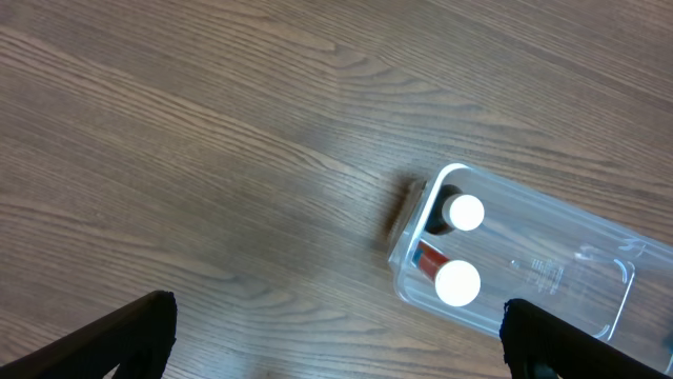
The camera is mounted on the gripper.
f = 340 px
[request] Point (510, 111) is how far from the camera? [centimetres] Return JSON.
[reply] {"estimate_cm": 40.1}
[request] I'm trying to tell which is farther from the camera, point (421, 222) or point (409, 346). Return JSON.
[reply] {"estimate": "point (409, 346)"}
[request] What's the camera's distance to point (423, 41)? [centimetres] Return JSON.
[reply] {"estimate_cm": 39.2}
[request] From this vantage point, how far off is point (354, 276)? [centimetres] Return JSON.
[reply] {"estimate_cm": 38.5}
[request] Along the viewing direction, how far away is point (57, 324)? [centimetres] Return JSON.
[reply] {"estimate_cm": 36.1}
[request] What depth does the camera see point (110, 82) at? [centimetres] Return JSON.
[reply] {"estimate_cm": 36.5}
